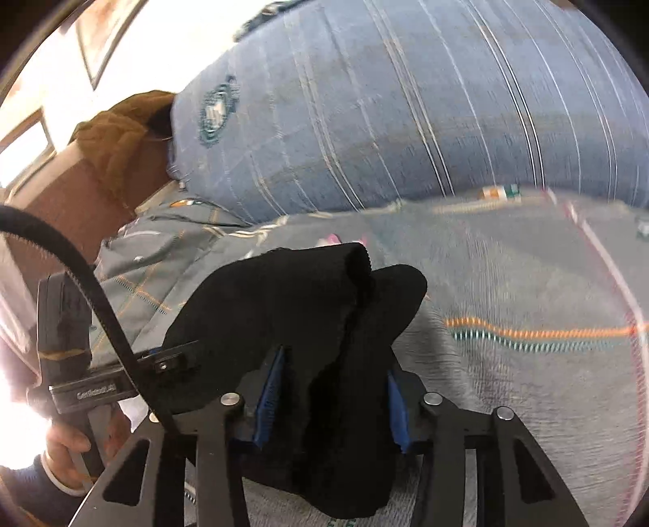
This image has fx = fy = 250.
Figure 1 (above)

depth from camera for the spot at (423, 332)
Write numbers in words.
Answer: six inches
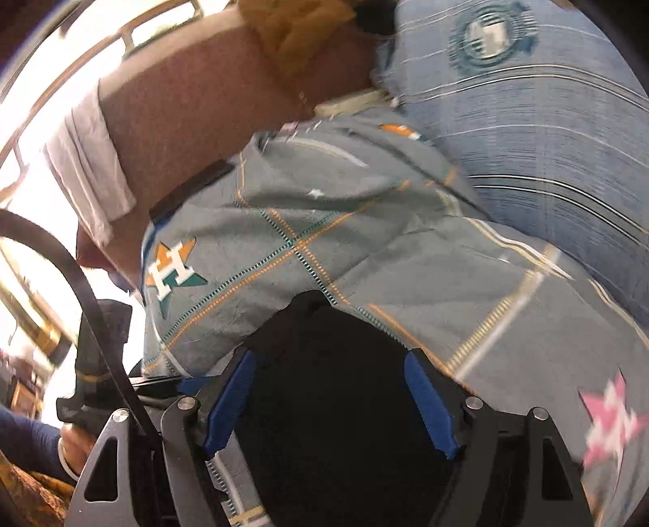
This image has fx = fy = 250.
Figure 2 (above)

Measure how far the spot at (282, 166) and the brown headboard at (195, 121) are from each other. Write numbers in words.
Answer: ten inches
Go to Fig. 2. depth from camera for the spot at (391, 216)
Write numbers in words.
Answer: twelve inches
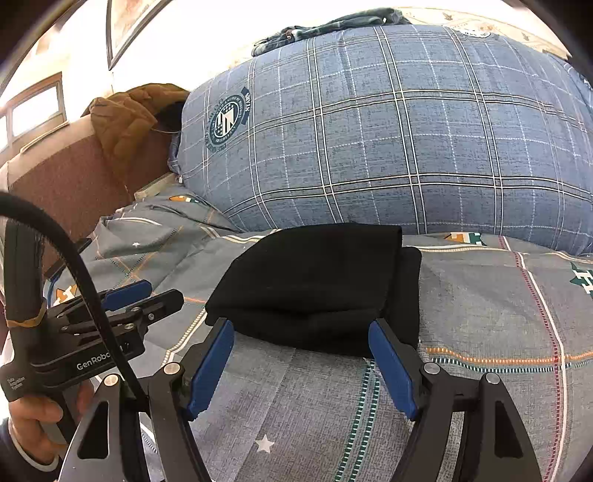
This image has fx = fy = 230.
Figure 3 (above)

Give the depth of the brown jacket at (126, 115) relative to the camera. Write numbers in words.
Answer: seventeen inches
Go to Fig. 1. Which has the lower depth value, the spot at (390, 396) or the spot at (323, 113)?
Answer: the spot at (390, 396)
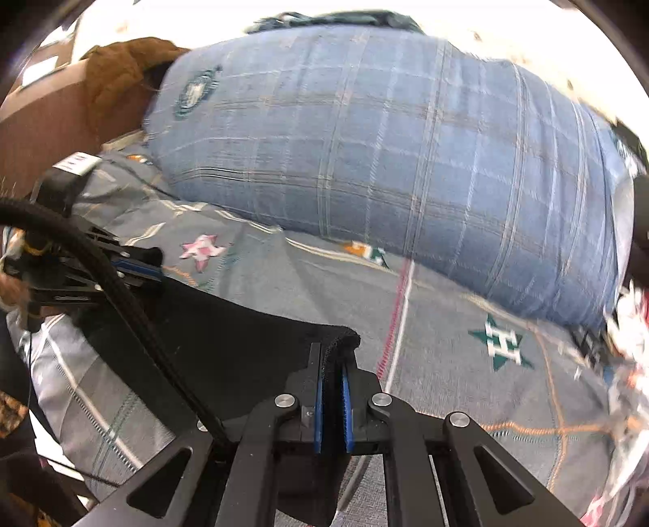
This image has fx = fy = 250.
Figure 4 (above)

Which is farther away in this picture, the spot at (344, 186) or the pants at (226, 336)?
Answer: the spot at (344, 186)
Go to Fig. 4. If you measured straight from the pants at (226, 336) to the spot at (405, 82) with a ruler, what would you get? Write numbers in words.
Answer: eighteen inches
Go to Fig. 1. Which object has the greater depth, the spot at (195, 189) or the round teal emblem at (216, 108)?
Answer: the spot at (195, 189)
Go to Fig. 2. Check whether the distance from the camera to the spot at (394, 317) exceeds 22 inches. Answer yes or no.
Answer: no
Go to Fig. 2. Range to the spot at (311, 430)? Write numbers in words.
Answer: seven inches
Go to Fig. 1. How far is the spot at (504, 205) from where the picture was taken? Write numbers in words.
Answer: ten inches
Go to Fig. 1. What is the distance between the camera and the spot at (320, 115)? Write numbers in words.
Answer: fourteen inches
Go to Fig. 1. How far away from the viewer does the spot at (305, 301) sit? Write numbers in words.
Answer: five inches
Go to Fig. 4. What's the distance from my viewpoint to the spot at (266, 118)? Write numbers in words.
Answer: sixteen inches
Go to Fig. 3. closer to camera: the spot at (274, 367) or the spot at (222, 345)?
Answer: the spot at (222, 345)
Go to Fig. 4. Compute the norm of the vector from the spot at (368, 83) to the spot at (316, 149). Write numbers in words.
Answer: six inches
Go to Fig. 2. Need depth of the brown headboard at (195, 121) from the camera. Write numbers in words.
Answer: fourteen inches
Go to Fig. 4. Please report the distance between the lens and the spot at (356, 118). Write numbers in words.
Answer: fourteen inches
